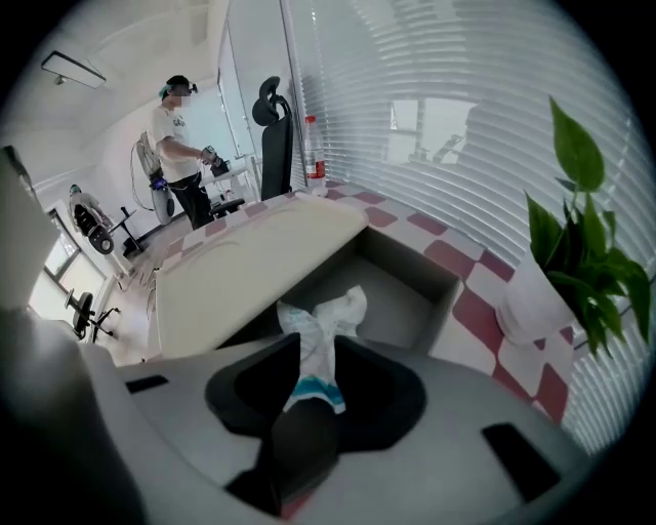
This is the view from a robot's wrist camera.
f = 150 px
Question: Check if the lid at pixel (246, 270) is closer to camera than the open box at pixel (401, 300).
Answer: Yep

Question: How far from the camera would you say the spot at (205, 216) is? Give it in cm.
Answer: Roughly 130.7 centimeters

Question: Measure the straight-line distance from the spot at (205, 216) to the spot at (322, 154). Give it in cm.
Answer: Roughly 144.5 centimeters

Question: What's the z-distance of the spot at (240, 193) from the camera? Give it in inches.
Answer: Roughly 52.4 inches

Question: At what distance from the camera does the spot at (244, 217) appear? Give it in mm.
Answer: Roughly 409 millimeters

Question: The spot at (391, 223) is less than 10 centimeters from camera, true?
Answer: Nope

